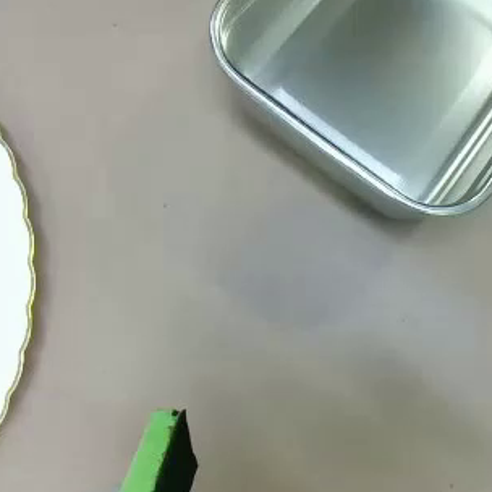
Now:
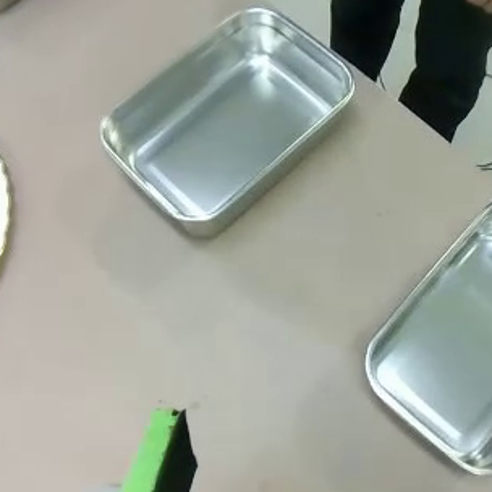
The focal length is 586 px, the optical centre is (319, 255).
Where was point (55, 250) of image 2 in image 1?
[133, 273]
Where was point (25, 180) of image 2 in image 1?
[41, 147]
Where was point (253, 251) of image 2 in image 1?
[487, 232]
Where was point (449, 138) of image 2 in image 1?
hidden
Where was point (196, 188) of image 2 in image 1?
[373, 129]
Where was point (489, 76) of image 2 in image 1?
out of view
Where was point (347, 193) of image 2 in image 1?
out of view
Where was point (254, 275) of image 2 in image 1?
out of view
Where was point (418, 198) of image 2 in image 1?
out of view
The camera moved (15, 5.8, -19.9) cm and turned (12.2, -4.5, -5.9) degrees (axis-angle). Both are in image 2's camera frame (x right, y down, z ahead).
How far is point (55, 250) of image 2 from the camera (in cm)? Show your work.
In image 1: (133, 273)
Lens distortion: too large to triangulate
Estimated depth ≈ 44.6 cm
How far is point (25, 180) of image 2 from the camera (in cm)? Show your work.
In image 1: (41, 147)
Lens distortion: too large to triangulate
Estimated depth ≈ 46.4 cm
